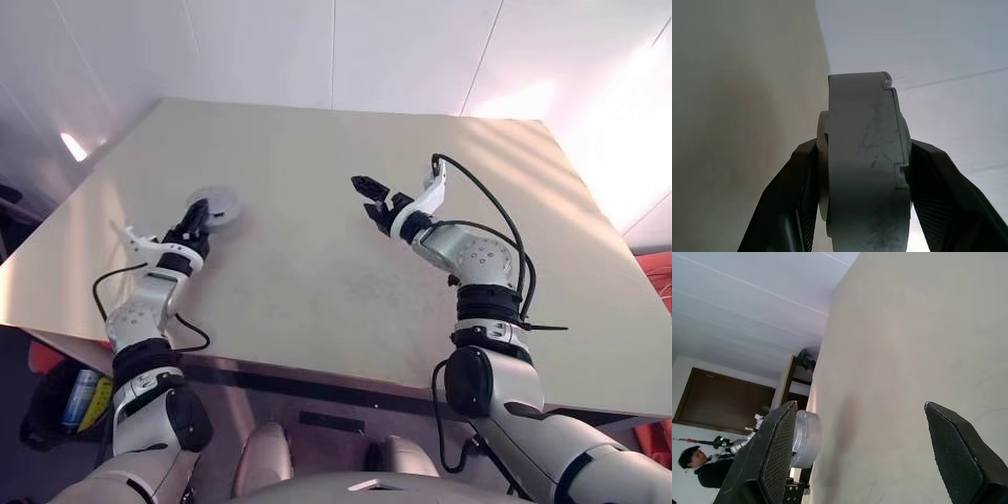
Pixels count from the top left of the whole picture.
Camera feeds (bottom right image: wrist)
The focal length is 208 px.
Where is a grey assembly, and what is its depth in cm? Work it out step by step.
Position in the image: (806, 438)
Opposite edges: (803, 468), (810, 412)
Apparent size = sqrt((810 - 803)^2 + (468 - 412)^2) = 56 px
Physical size ≈ 8.7 cm
Depth = focal length * physical size / apparent size = 208 * 8.7 / 56 = 32.3 cm
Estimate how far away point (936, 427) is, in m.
0.092
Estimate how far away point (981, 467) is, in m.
0.063
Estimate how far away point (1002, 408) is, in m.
0.140
